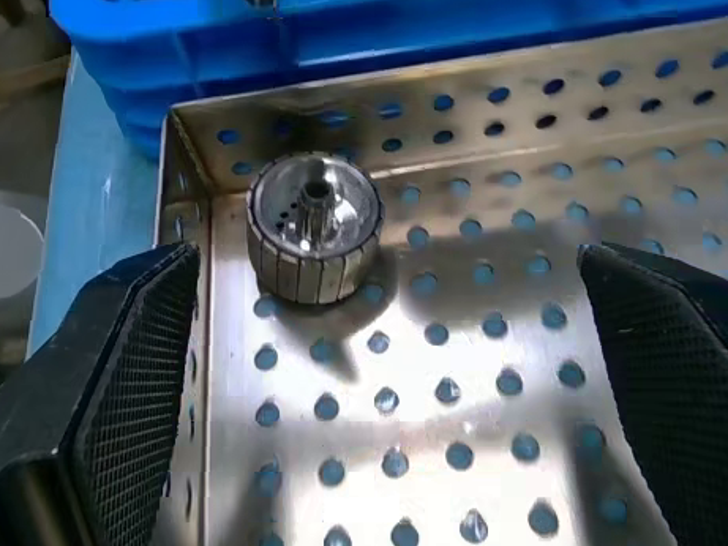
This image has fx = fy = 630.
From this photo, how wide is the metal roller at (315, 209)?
~1.2 inches
